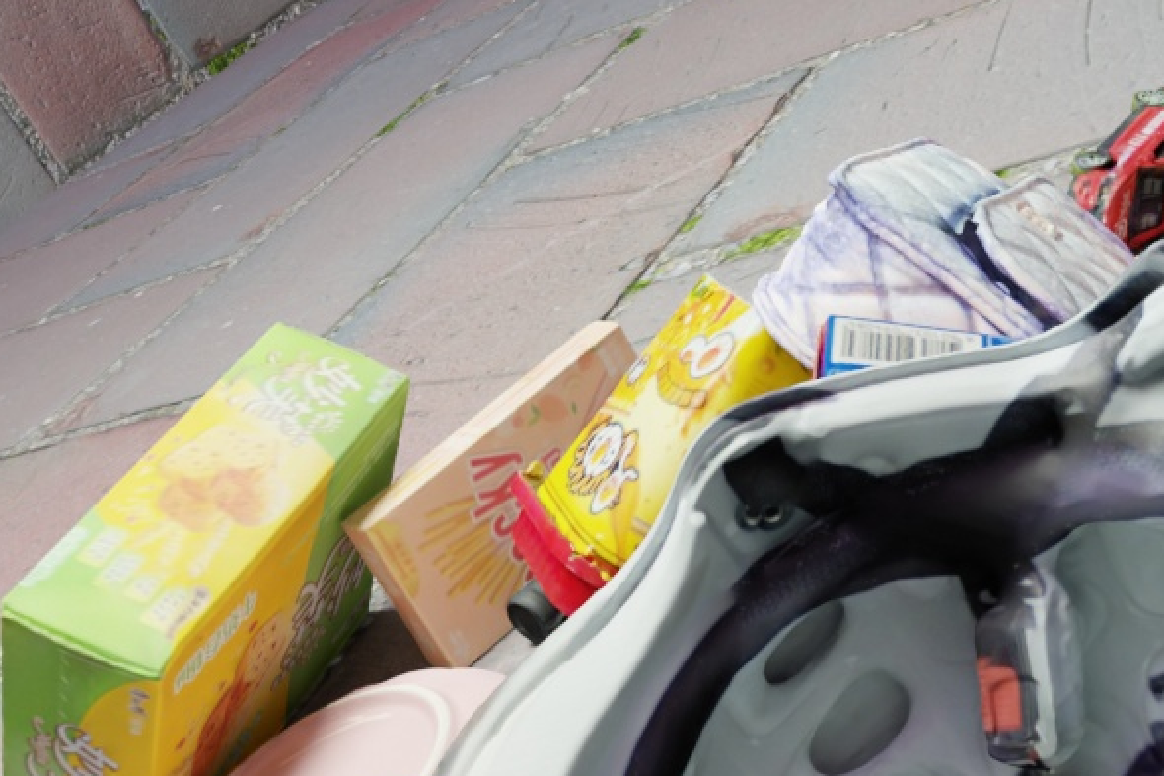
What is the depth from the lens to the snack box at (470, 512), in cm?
82.0
